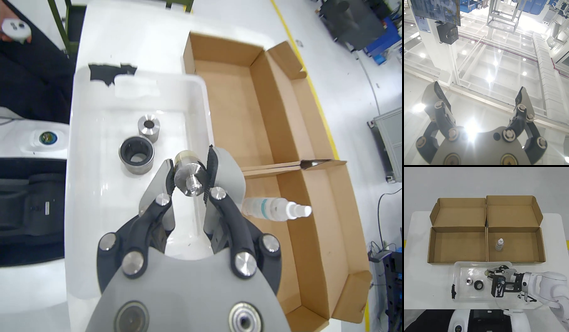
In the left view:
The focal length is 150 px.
distance camera to the white spray bottle at pixel (273, 208): 24.1 cm
which nearer the spot at (308, 252) or the spot at (343, 157): the spot at (308, 252)
the small silver bushing at pixel (149, 125) depth estimate: 26.4 cm
the spot at (47, 262) depth from viewpoint: 38.0 cm
